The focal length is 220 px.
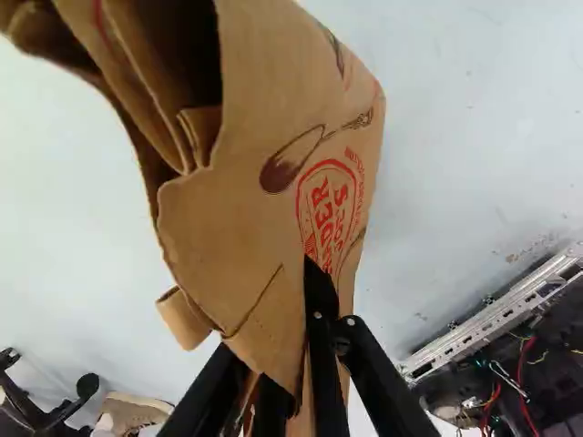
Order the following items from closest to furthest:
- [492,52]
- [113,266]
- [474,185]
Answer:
1. [492,52]
2. [474,185]
3. [113,266]

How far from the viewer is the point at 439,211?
1.438 ft

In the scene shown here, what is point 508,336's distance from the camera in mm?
451

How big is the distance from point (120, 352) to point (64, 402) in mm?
515

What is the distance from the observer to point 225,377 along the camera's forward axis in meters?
0.10

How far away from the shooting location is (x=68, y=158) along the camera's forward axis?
0.46 meters

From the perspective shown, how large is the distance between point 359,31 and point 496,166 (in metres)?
0.34

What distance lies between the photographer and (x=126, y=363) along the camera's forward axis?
0.76 meters

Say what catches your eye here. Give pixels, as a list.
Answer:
- bag (246, 172)

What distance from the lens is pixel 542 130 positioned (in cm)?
36.1

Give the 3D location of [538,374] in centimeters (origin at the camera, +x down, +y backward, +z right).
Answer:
(28.5, -39.4, 45.9)

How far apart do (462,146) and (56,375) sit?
1.55 metres

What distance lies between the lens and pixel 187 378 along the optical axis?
2.504 ft

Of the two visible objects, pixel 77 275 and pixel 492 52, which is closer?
pixel 492 52

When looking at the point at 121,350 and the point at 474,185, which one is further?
the point at 121,350

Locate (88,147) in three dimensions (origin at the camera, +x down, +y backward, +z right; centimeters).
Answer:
(-16.4, -44.8, -43.6)

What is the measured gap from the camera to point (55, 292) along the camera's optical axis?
643 mm

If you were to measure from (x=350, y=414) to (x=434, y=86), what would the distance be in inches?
38.91
